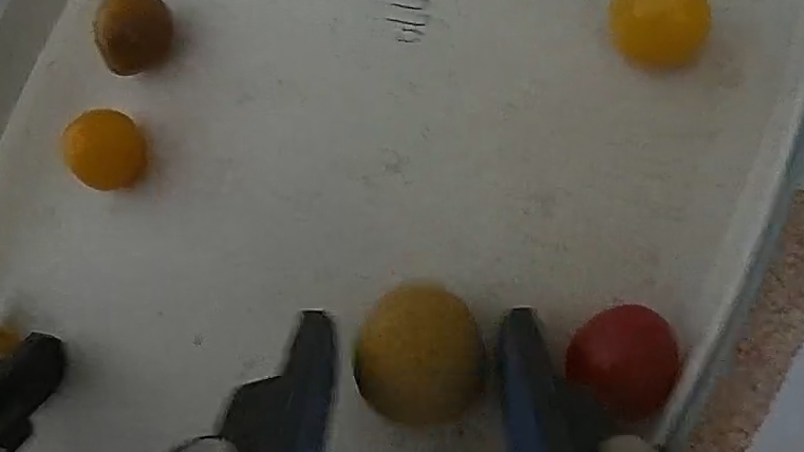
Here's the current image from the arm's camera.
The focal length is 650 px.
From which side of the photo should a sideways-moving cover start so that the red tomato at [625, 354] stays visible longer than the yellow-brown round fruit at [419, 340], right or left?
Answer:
left
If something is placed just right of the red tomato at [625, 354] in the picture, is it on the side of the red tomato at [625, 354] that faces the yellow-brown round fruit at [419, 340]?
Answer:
no
